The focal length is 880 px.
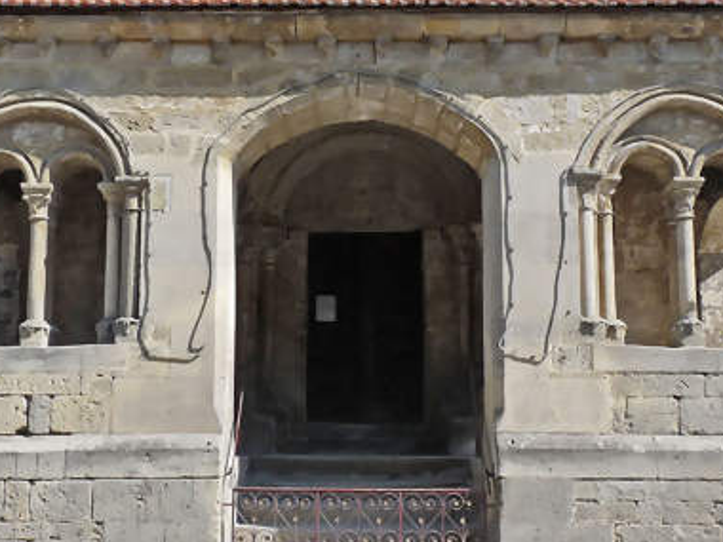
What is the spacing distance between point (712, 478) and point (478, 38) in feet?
13.1

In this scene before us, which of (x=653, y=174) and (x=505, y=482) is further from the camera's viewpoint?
(x=653, y=174)

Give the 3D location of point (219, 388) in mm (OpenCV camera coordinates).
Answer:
(-1158, 965, 7131)

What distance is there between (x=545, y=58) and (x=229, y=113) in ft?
8.82

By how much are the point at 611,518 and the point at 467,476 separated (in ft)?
6.28

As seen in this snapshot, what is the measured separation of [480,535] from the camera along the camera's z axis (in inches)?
290

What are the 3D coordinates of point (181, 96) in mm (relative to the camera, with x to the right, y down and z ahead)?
(-1513, -1471, 7414)

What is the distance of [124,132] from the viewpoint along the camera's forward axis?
24.2ft

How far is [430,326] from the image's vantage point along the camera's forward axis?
10039mm

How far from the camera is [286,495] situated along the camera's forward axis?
8073 millimetres

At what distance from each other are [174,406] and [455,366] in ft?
12.7

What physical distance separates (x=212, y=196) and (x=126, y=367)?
1.56 metres

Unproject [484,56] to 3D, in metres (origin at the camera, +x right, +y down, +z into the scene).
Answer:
(1.03, -1.81, 7.42)

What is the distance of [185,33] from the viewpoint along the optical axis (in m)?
7.33

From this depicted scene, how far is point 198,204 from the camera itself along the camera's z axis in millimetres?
7290

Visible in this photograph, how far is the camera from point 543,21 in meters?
7.25

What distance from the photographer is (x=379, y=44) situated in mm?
7414

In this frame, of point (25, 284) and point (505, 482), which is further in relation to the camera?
point (25, 284)

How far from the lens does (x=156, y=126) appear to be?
7.38 metres

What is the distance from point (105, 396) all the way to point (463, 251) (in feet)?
14.8

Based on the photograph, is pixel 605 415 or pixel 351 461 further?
pixel 351 461
